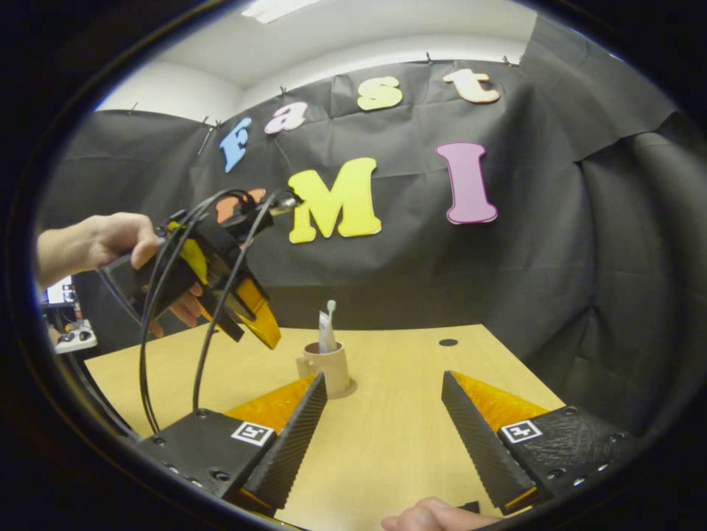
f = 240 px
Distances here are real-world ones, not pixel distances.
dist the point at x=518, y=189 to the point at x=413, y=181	0.34 metres.
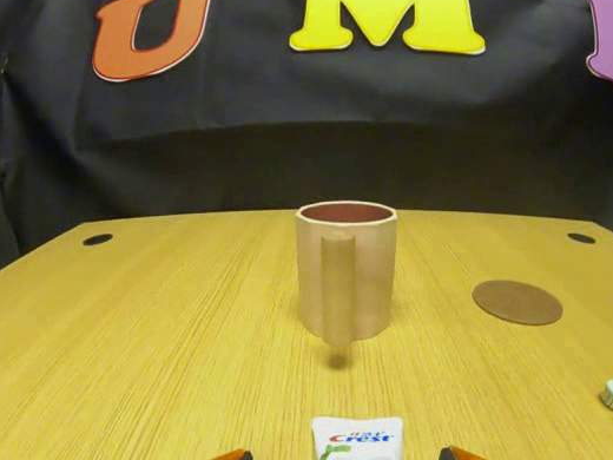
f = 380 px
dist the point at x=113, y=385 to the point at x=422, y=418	0.21 metres.
